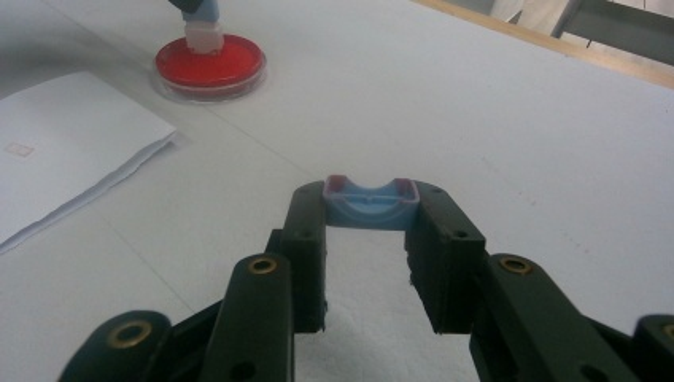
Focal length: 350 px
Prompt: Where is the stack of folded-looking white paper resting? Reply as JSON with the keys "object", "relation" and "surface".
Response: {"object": "white paper", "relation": "on", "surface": "white tabletop"}

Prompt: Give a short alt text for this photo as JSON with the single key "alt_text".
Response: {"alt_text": "A black gripper holds a small translucent blue piece above a white table, with white paper and a round red pad nearby."}

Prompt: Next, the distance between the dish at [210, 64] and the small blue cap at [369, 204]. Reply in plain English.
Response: A string stretched from the dish at [210, 64] to the small blue cap at [369, 204] would measure 21.1 cm.

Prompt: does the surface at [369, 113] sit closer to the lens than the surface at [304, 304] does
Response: No.

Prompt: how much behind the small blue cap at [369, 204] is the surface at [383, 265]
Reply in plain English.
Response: The additional distance from the camera to the surface at [383, 265], beyond the small blue cap at [369, 204], is 7.8 cm.

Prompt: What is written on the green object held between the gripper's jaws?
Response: The held object is blue, with no visible writing.

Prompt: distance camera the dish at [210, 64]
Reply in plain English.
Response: The z-distance from the camera to the dish at [210, 64] is 24.7 cm.

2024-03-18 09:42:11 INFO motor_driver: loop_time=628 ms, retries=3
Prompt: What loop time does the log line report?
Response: The log line reports a loop time of 628 ms.

